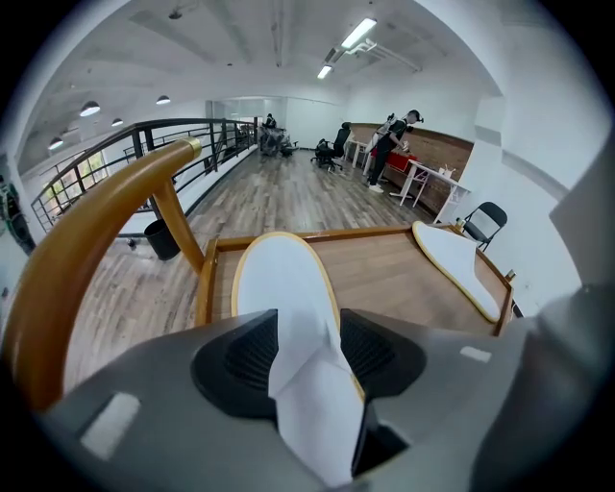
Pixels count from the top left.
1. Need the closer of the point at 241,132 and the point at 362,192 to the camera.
The point at 362,192.
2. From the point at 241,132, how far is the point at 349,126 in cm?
447 centimetres.
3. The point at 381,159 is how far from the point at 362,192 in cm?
69 centimetres.
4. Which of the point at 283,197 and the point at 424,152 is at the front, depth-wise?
The point at 283,197.
